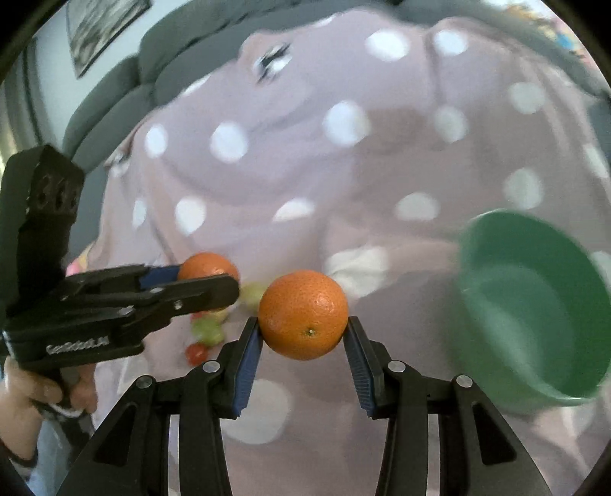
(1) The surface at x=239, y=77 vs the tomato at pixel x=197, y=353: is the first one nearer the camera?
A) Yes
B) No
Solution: B
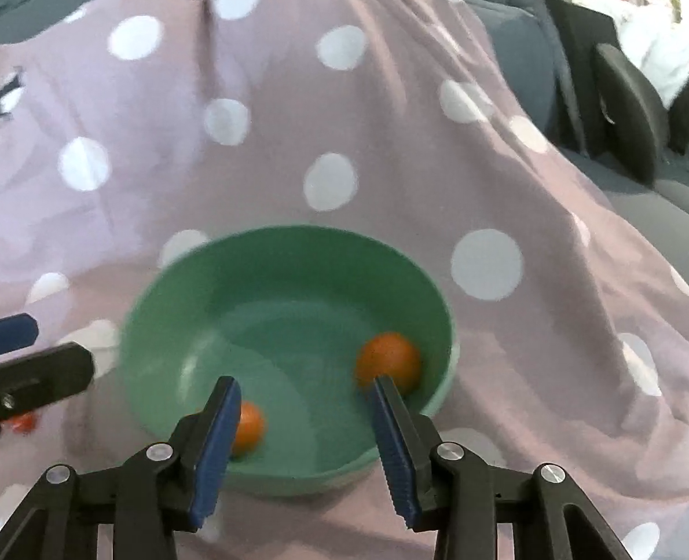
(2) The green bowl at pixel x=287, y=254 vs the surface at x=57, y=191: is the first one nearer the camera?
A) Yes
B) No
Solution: A
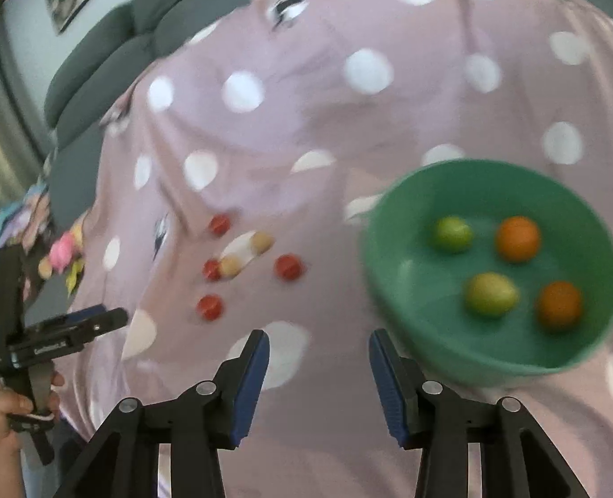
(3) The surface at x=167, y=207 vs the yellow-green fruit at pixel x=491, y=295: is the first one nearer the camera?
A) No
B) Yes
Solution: A
